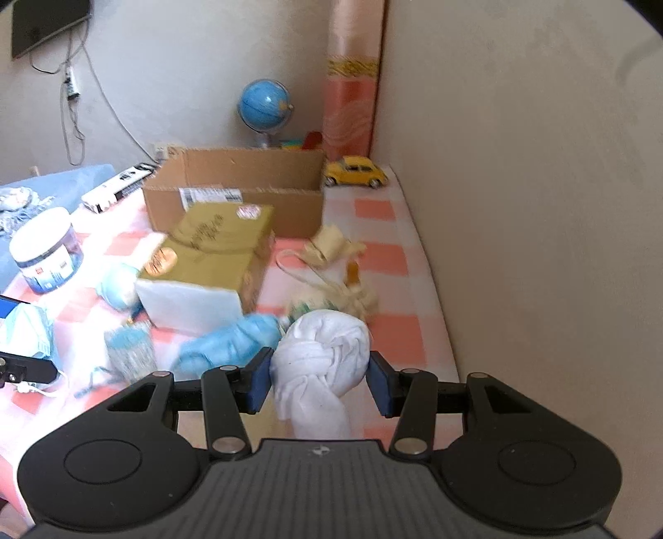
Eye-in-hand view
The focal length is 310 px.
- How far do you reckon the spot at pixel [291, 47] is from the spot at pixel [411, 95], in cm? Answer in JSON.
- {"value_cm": 87.6}
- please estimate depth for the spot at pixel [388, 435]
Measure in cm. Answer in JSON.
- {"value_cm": 19.7}
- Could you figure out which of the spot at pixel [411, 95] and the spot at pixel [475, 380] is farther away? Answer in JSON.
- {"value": "spot at pixel [411, 95]"}
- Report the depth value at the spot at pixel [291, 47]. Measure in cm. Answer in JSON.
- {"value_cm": 97.8}
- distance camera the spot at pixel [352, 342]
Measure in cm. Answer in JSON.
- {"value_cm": 12.8}
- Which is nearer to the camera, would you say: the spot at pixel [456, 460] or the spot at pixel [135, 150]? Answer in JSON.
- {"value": "spot at pixel [456, 460]"}
